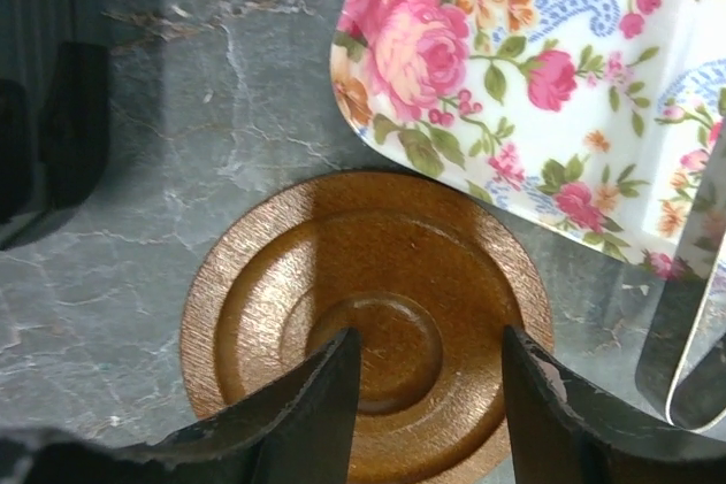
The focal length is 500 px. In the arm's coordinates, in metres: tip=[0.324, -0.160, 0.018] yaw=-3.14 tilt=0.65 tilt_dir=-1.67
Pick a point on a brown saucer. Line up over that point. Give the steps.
Brown saucer: at (368, 252)
Going straight down, the gripper lands at: (429, 337)
Gap right in the picture: about -0.017 m
Gap up in the picture: about 0.027 m
Picture right, in the arm's axes = (cos(yaw), sin(yaw)) = (cos(-3.14), sin(-3.14)) = (-1.000, -0.002)
Picture up, in the arm's axes = (-sin(yaw), cos(yaw)) = (0.002, -1.000)
Move = gap right * picture right + gap up * picture up = -0.017 * (-1.000, -0.002) + 0.027 * (0.002, -1.000) = (0.017, -0.027) m
Goal = tip + move = (0.324, -0.160) + (0.017, -0.027) = (0.341, -0.187) m
Distance to move = sqrt(0.017^2 + (-0.027)^2) = 0.032 m
Lined up already (within 0.02 m)? 0.032 >= 0.02, so no
